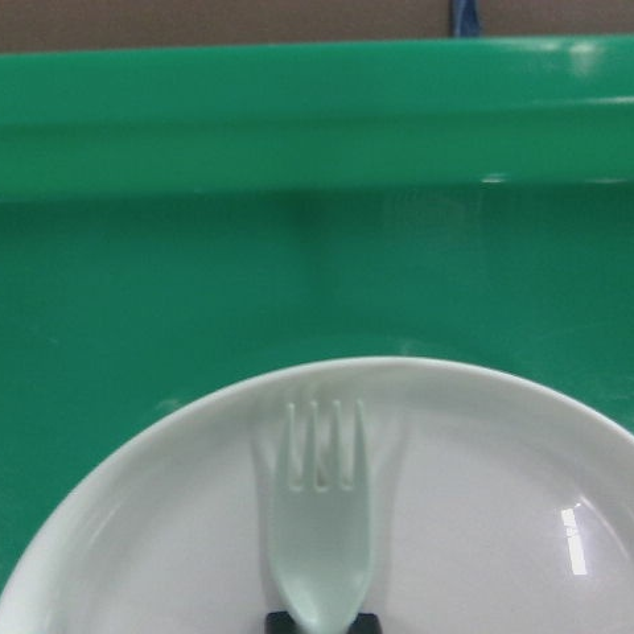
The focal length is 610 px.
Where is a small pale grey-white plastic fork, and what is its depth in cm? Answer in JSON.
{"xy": [321, 522], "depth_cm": 14.8}
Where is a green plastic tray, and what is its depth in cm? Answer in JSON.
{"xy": [103, 237], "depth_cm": 15.1}
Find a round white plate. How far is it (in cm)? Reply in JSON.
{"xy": [526, 515], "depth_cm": 15.1}
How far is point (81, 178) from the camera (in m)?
0.14
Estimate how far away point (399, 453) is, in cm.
14.9
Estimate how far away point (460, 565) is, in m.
0.15
